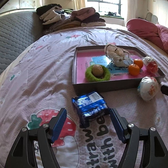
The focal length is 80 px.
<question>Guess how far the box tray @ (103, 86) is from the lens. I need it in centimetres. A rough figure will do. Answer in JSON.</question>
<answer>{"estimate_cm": 18}</answer>
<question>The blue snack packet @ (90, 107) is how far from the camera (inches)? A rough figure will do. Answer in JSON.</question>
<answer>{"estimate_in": 5}</answer>
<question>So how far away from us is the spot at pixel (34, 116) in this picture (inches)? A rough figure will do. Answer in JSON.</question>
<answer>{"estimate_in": 6}</answer>
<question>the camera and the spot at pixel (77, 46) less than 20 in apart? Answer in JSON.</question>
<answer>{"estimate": true}</answer>
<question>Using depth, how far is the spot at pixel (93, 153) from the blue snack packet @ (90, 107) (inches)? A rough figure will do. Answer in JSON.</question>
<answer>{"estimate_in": 3}</answer>
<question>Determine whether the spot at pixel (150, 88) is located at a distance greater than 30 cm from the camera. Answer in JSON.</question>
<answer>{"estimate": false}</answer>
